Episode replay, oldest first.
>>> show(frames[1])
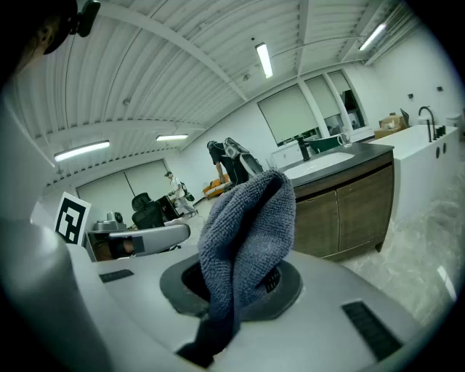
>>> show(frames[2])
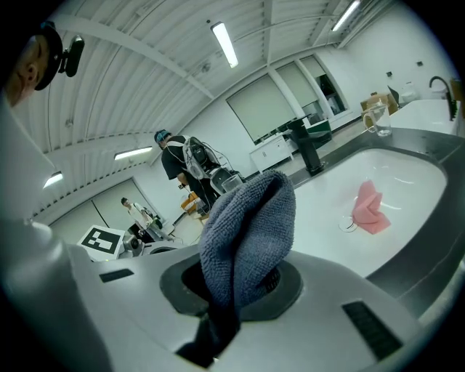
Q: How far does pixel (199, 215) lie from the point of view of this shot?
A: 1.76 meters.
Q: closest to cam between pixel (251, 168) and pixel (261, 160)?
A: Pixel (261, 160).
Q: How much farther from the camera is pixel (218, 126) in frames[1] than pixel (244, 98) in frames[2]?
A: 1.18 meters.
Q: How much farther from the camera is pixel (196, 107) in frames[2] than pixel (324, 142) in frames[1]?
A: 0.55 meters.
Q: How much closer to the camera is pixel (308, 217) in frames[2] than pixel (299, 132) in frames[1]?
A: 2.94 meters.
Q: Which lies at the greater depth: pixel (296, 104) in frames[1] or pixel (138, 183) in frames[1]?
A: Pixel (138, 183) in frames[1].
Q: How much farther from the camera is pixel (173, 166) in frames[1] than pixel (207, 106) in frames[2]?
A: 1.56 meters.
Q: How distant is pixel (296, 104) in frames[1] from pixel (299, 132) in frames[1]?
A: 0.95 meters.
